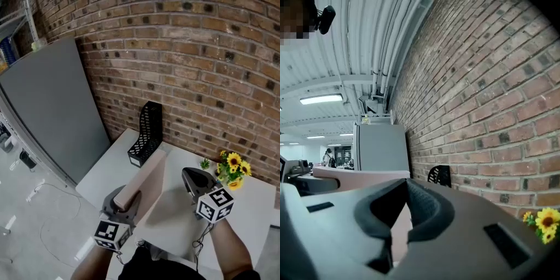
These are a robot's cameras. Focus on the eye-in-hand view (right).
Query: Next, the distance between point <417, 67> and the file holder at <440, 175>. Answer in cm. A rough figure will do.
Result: 97 cm.
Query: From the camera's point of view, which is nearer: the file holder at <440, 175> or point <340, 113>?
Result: The file holder at <440, 175>.
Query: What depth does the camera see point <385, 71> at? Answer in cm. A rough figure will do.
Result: 102 cm.
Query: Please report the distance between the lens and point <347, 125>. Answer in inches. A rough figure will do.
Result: 106 in.
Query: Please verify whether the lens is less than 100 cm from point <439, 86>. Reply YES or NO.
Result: YES.
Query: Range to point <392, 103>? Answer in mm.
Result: 1634 mm.
